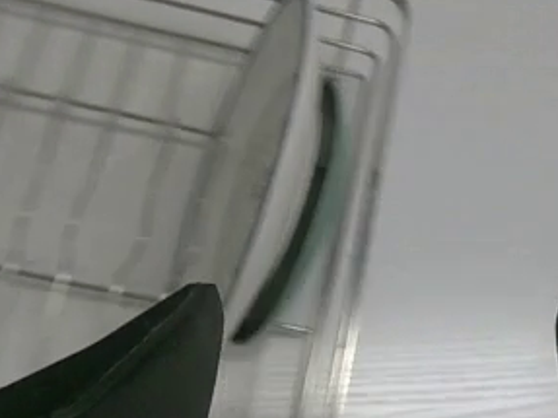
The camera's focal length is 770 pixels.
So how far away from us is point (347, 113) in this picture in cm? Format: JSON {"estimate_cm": 52.4}
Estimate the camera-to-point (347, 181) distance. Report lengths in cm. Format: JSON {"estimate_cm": 51.0}
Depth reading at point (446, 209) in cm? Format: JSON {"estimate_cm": 50.6}
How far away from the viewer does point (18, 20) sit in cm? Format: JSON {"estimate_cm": 53.5}
